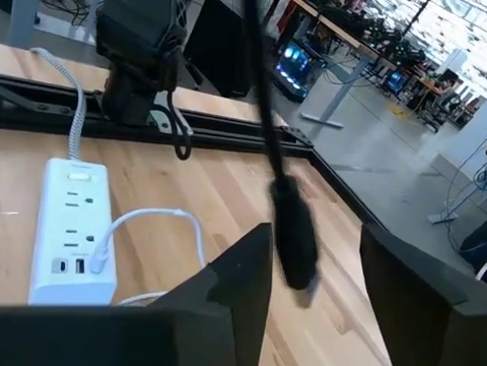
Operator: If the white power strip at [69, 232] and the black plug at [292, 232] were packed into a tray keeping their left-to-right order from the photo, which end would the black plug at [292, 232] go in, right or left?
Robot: right
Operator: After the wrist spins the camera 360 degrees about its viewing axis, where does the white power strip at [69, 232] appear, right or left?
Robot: left
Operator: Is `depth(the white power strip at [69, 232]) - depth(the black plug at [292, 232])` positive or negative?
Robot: positive
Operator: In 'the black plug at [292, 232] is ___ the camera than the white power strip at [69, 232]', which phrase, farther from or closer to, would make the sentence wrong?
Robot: farther from
